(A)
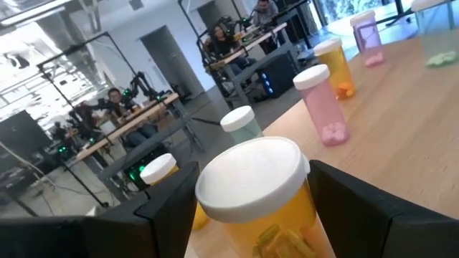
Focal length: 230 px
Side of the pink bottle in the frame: right.
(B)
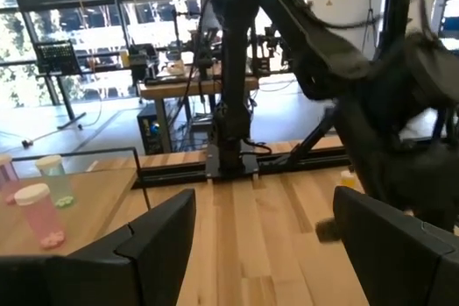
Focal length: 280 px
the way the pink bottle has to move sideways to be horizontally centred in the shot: right.
